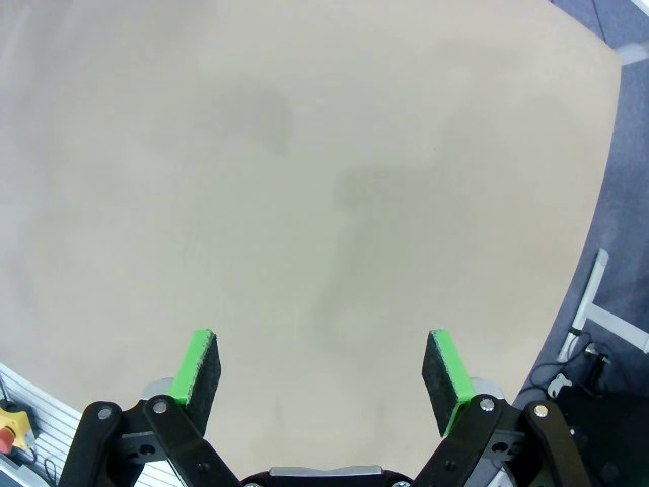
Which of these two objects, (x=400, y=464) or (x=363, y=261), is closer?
(x=363, y=261)

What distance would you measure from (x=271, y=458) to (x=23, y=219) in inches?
14.57

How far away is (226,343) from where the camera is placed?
32.1 cm

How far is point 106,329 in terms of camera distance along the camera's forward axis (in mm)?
315

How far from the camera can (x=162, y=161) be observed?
0.954ft

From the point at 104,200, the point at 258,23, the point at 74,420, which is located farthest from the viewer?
the point at 74,420

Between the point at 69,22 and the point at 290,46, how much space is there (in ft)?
0.817

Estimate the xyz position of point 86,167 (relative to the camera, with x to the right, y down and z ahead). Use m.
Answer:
(-0.226, -0.079, 0.288)

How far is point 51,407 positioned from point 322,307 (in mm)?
559

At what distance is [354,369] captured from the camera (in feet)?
1.084

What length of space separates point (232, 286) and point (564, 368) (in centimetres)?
149.4

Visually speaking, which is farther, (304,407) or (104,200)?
(304,407)

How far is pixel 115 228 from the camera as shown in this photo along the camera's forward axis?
0.299m

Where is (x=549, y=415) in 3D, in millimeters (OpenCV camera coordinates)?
(60, 44, 78)

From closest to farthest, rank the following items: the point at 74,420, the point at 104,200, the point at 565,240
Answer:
the point at 104,200 → the point at 565,240 → the point at 74,420

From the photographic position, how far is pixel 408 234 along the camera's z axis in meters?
0.310

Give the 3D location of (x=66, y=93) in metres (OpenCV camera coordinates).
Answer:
(-0.258, -0.156, 0.275)

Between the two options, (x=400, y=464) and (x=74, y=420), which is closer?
(x=400, y=464)

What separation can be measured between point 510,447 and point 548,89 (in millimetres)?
343

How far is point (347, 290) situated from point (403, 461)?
0.214m

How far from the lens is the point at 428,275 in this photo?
0.317 meters

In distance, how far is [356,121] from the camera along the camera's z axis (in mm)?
291

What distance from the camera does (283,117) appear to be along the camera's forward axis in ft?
0.947
